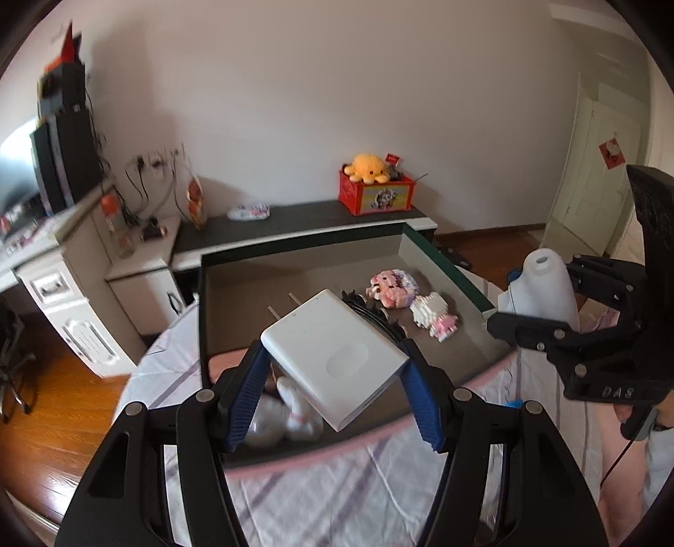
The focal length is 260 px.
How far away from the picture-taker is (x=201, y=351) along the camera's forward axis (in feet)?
0.617

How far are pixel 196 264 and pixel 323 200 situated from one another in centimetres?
71.9

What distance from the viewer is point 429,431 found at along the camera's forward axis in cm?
6.7

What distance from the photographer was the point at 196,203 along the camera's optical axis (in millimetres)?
968

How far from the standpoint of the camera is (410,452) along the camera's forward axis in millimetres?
175

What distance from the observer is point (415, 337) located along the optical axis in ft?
0.879

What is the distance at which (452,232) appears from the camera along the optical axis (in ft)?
5.920

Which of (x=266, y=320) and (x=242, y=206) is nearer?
(x=266, y=320)

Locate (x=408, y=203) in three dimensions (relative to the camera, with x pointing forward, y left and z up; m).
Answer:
(1.228, -0.390, 0.371)

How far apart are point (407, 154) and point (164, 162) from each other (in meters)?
1.236

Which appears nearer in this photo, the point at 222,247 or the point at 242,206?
the point at 222,247

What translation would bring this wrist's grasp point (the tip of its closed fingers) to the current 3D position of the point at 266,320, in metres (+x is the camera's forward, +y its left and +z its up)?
(0.148, 0.071, -0.014)

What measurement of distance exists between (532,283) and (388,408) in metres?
0.158

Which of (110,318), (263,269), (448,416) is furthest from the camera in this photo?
(110,318)

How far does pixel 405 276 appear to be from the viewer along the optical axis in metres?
0.311

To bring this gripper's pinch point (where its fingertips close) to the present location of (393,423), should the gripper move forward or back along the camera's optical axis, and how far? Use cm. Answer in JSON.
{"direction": "forward", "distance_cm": 2.3}

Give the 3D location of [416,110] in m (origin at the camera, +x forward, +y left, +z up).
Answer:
(1.124, -0.456, 0.892)

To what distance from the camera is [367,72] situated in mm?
935

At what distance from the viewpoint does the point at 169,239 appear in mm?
901

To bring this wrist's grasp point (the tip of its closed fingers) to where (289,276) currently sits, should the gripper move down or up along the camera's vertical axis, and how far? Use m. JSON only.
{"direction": "up", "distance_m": 0.036}

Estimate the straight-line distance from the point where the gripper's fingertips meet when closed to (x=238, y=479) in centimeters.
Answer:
14.0

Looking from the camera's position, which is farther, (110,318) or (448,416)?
(110,318)

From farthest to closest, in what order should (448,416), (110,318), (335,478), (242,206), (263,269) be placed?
(242,206)
(110,318)
(263,269)
(335,478)
(448,416)

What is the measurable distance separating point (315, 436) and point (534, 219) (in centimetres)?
312.4

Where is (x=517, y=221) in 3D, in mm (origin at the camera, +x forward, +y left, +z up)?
(2054, -1847, 546)

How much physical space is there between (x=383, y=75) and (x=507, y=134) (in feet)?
3.725

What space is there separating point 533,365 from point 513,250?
84.25 inches
